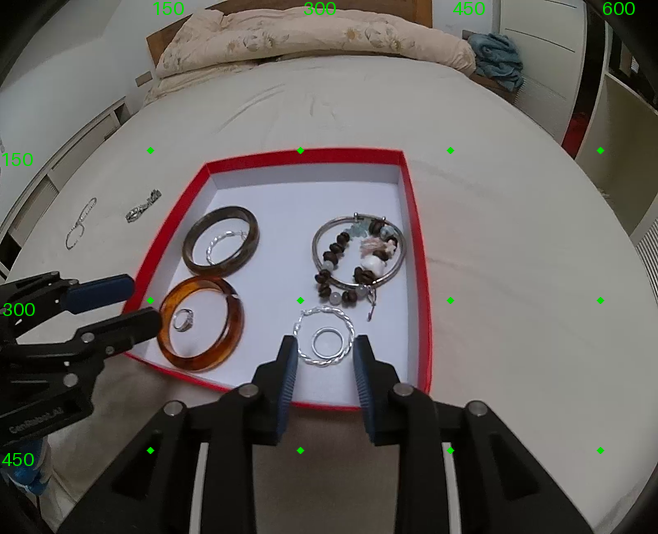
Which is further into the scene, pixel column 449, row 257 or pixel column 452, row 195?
Pixel column 452, row 195
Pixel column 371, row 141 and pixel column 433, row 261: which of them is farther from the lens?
Pixel column 371, row 141
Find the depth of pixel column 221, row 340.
15.2cm
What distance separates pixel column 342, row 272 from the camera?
18.0cm
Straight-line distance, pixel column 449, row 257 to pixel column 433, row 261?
1.6cm
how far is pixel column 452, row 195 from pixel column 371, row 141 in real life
13.6cm
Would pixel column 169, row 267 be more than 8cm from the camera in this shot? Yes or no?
Yes
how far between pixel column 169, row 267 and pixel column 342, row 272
15.2cm
